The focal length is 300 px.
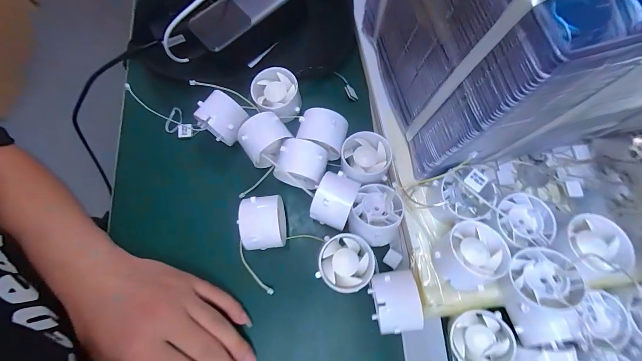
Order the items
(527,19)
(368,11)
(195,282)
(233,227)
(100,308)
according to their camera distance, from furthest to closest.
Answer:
1. (233,227)
2. (368,11)
3. (195,282)
4. (100,308)
5. (527,19)

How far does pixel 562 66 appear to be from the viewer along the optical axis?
0.130 m

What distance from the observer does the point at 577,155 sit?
0.980 feet

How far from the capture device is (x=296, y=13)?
348mm

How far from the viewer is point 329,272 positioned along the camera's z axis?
0.271 metres

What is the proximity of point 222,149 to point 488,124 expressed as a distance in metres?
0.280

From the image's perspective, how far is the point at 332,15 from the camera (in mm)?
350

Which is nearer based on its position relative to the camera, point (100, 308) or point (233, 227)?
point (100, 308)

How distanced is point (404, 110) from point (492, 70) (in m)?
0.115

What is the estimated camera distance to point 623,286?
0.885 feet

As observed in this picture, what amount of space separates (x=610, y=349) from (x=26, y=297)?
48.7 centimetres

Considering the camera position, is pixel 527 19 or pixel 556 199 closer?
pixel 527 19

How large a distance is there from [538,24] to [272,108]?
0.230 metres

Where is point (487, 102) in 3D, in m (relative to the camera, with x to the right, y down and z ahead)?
(0.098, -0.046, 0.173)

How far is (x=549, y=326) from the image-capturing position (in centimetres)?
23.6

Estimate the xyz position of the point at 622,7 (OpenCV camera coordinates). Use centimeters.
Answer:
(13.9, -7.9, 13.5)

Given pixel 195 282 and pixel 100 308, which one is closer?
pixel 100 308

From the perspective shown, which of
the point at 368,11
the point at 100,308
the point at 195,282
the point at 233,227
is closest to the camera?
the point at 100,308

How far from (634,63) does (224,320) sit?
12.97 inches

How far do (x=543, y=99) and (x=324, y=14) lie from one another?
0.272m

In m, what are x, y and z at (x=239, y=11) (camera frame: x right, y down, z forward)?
(-0.088, -0.183, 0.321)

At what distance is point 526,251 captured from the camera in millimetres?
240

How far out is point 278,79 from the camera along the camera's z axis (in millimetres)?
321
